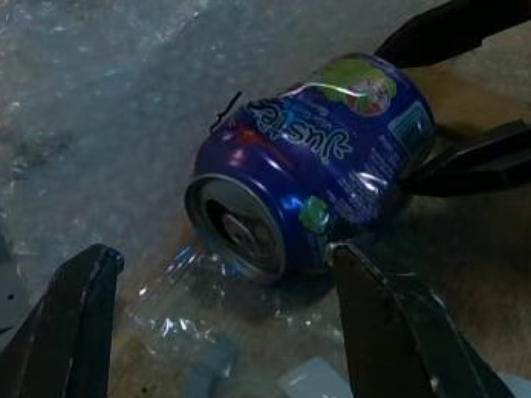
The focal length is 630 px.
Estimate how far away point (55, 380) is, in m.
0.072
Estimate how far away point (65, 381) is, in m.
0.072
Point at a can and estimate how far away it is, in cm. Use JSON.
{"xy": [296, 175], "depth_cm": 23.1}
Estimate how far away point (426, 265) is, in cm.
25.9
